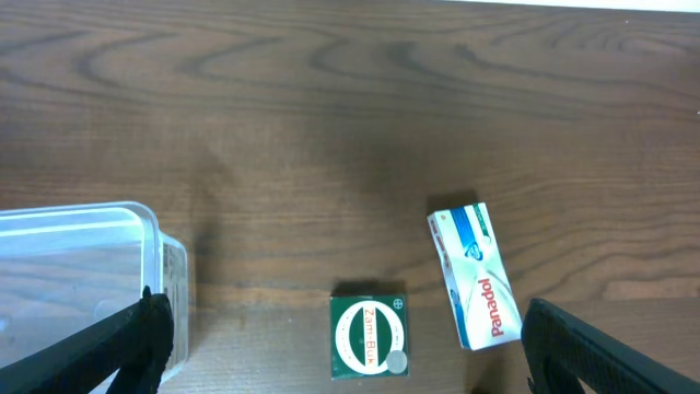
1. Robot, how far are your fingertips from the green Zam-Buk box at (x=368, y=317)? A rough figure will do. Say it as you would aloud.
Twenty-one centimetres
